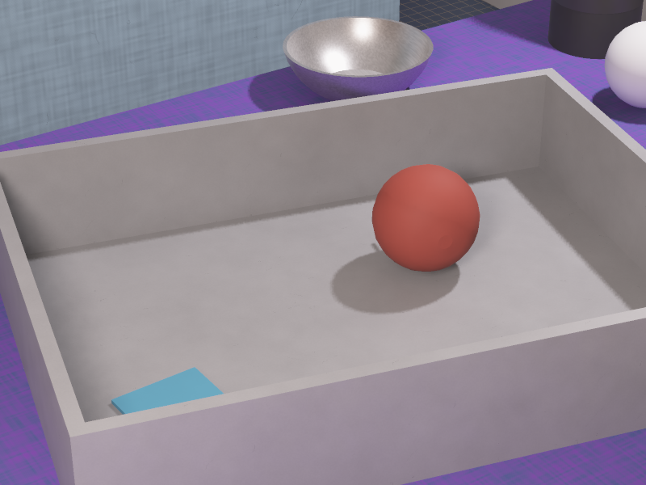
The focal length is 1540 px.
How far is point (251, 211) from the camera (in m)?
1.04
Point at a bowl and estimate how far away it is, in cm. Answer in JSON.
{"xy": [357, 56], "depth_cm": 124.7}
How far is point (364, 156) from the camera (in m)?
1.05
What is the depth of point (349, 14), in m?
1.64
